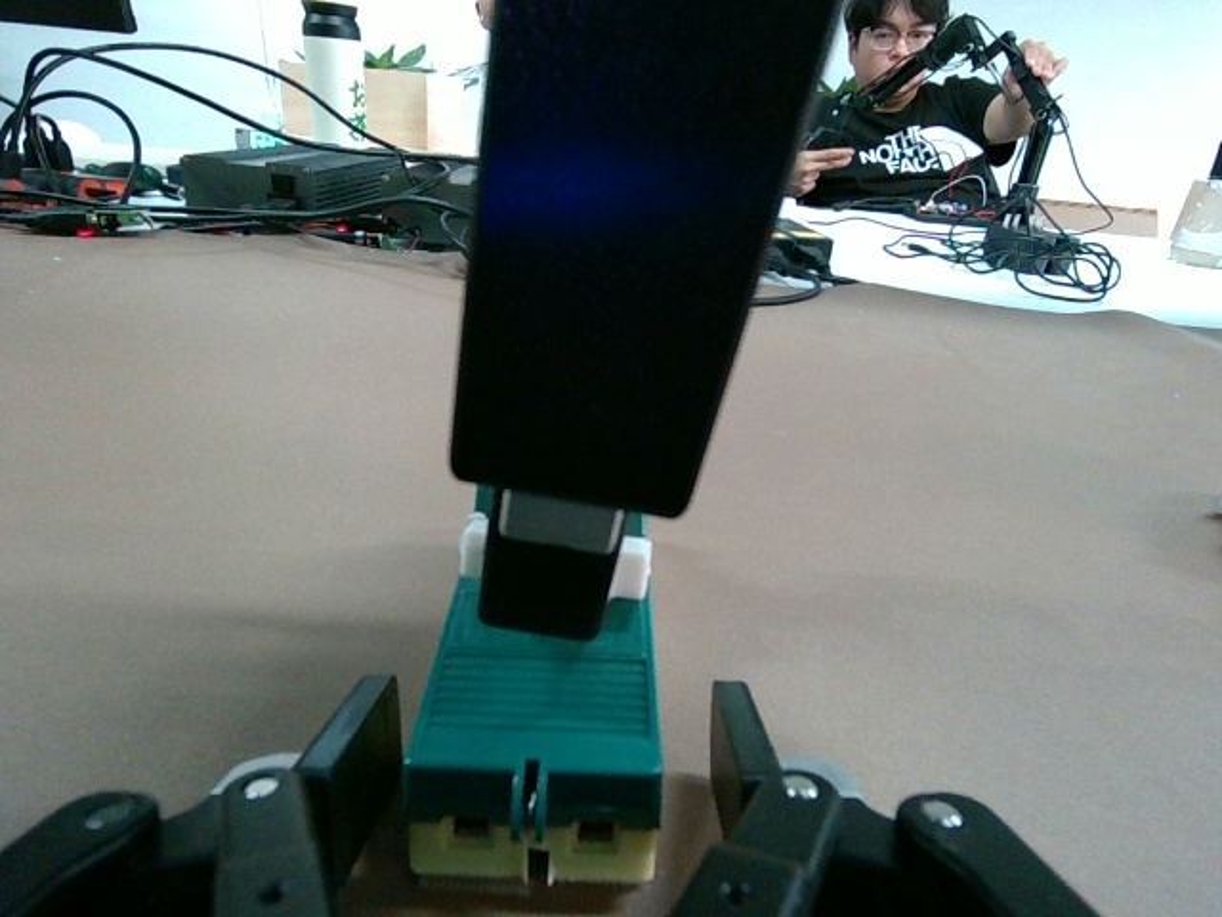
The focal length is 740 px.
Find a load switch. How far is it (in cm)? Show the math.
Location: (535, 709)
Opposite edges: (428, 681), (656, 697)
Apparent size = √((656 - 428)² + (697 - 681)²) = 229 px
Physical size ≈ 4.2 cm
Distance from the camera = focal length · physical size / apparent size = 740 · 4.2 / 229 = 13.6 cm
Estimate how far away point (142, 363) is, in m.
0.34
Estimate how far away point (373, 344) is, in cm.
38.8
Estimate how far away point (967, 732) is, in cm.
17.3
